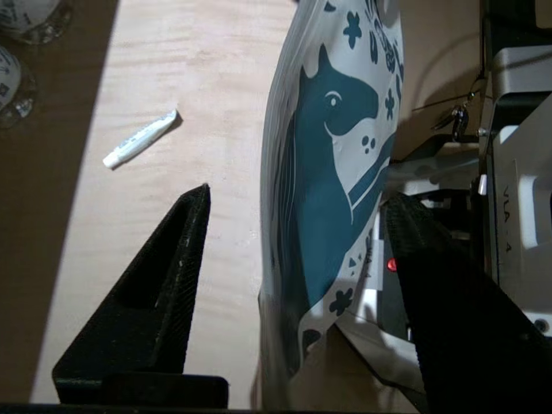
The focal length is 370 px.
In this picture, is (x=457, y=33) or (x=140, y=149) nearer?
(x=140, y=149)

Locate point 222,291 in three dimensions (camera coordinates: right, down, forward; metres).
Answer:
(-0.039, 0.061, 0.270)

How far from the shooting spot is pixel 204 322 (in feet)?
0.871

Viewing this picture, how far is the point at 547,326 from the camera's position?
320 mm

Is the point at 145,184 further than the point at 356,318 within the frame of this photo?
No

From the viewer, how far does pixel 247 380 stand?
0.252 meters

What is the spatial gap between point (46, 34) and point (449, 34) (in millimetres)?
1149

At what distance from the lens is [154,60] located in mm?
329

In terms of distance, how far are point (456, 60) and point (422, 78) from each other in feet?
0.371

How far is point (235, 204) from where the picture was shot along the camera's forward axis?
28.5 centimetres

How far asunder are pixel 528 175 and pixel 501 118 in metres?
0.096

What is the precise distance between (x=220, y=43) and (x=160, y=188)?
138 mm

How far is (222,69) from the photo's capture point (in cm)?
31.8

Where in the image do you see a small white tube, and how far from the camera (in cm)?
(139,140), 29.8 cm

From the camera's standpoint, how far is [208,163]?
0.975 feet

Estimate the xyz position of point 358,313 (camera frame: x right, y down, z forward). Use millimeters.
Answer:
(162, 209, 736)

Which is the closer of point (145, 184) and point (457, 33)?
point (145, 184)

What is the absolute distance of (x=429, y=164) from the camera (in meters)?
0.786
